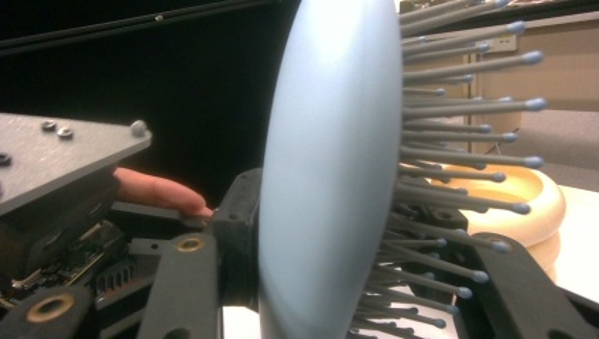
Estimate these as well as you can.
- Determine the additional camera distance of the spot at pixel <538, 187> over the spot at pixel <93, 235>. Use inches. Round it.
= 3
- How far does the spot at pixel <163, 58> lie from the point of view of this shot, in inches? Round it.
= 45
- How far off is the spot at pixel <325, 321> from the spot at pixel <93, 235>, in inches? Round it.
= 6
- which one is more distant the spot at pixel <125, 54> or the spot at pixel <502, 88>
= spot at pixel <502, 88>
